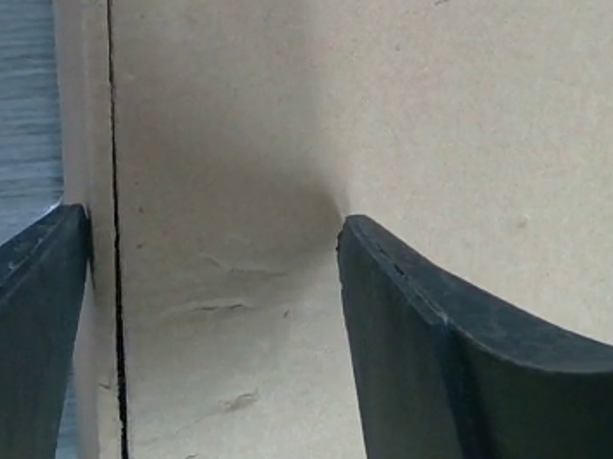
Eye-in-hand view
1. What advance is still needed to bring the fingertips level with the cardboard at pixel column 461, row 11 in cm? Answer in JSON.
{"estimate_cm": 3.8}
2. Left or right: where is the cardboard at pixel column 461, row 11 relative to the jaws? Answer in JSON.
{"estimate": "right"}
